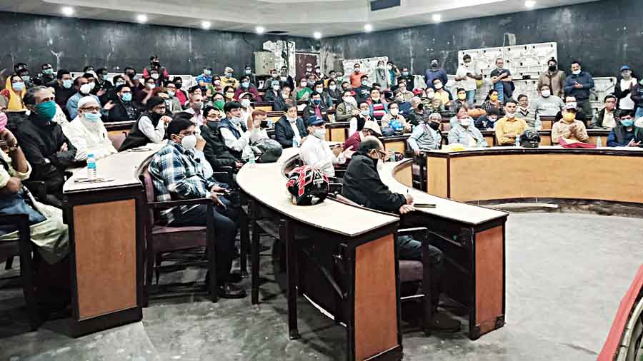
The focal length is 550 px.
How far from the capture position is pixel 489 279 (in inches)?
159

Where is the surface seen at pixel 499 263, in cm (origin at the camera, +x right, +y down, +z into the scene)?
(132, 62, 407)

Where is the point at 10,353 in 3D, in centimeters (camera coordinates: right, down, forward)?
(-204, 113, 359)

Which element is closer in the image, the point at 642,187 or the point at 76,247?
the point at 76,247

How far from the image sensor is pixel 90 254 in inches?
150

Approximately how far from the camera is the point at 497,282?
4.09 meters

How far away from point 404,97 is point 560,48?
5.30m

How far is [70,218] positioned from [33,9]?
1316cm

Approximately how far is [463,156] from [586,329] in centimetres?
431

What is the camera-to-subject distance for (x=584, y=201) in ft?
26.4

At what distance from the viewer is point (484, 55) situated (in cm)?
1723

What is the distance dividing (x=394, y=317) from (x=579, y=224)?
490 centimetres

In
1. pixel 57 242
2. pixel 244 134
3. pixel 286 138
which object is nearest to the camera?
pixel 57 242

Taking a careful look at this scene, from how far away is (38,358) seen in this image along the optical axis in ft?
11.6

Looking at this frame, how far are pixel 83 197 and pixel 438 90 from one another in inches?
474

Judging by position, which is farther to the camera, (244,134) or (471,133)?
(471,133)

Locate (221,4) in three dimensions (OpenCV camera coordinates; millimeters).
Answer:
(-2967, -5244, 16344)

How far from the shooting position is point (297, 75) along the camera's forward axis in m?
21.3

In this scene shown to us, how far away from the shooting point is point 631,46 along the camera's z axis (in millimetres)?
14852

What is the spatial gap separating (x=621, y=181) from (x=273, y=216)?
584 cm

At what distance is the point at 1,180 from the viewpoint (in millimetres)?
3859

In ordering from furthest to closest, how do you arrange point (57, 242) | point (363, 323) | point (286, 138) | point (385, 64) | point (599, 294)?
1. point (385, 64)
2. point (286, 138)
3. point (599, 294)
4. point (57, 242)
5. point (363, 323)
